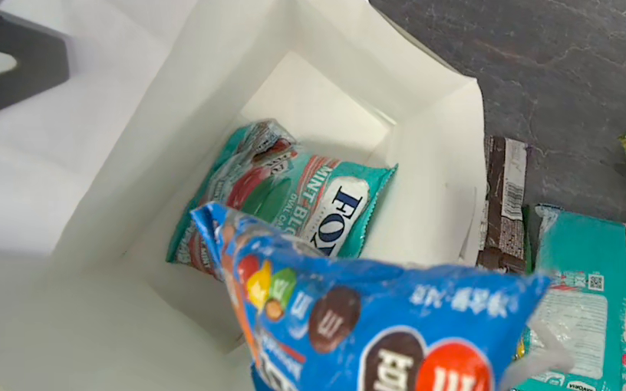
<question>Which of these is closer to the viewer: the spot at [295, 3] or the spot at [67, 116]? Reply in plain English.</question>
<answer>It's the spot at [67, 116].</answer>
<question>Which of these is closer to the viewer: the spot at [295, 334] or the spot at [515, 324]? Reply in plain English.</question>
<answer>It's the spot at [515, 324].</answer>
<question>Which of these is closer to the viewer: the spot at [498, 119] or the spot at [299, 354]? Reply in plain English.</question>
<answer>It's the spot at [299, 354].</answer>
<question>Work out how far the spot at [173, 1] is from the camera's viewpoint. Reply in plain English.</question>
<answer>I'd say 23.5 centimetres.</answer>
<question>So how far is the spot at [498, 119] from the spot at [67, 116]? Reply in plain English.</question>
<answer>They're about 36.8 centimetres apart.</answer>
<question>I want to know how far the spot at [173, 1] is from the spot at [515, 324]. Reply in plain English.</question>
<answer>Close to 20.8 centimetres.</answer>
